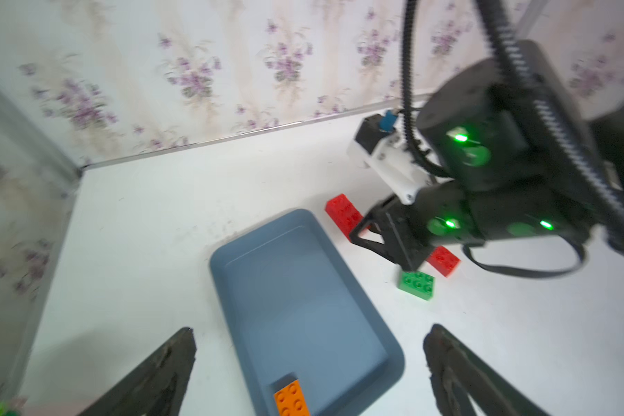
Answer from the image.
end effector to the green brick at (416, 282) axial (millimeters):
209
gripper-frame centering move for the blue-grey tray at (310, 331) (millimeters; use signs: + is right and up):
-3, -220
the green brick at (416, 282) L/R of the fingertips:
right
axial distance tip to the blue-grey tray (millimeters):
164
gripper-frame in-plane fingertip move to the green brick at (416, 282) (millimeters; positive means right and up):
162, -176
